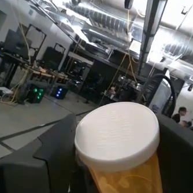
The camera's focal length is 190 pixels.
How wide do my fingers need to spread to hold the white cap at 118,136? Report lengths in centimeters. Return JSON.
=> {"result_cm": 4.0}
